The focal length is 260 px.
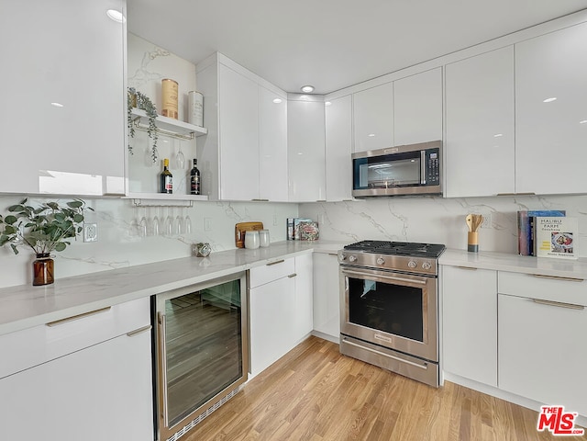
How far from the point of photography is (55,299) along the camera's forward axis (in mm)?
1150

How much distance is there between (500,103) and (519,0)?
1.96 feet

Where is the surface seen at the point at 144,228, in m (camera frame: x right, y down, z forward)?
(-1.06, 0.06, 1.86)

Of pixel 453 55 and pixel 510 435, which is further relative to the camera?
pixel 453 55

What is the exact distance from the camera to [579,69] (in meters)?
1.66

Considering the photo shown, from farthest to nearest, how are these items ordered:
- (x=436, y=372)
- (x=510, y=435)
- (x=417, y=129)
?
(x=417, y=129) → (x=436, y=372) → (x=510, y=435)

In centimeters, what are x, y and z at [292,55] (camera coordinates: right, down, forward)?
(-1, -130, 208)

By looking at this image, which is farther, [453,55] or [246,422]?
[453,55]

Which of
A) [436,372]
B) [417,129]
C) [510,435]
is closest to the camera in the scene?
[510,435]

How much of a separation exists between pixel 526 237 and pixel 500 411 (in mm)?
1199

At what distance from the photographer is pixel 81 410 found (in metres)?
1.09

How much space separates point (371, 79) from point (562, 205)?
182cm

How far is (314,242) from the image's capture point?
305 cm

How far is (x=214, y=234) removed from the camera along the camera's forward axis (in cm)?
234

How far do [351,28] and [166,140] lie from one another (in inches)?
60.6

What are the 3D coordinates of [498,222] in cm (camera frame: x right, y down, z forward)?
(170, 2, 218)

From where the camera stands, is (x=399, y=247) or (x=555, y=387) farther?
(x=399, y=247)

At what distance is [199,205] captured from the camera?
2.23m

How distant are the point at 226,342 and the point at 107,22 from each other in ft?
6.53

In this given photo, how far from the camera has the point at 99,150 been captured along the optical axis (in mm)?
1370

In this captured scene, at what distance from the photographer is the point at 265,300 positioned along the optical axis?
2.02 meters

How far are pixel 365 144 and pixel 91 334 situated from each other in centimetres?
242

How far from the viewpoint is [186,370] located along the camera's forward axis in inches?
62.0
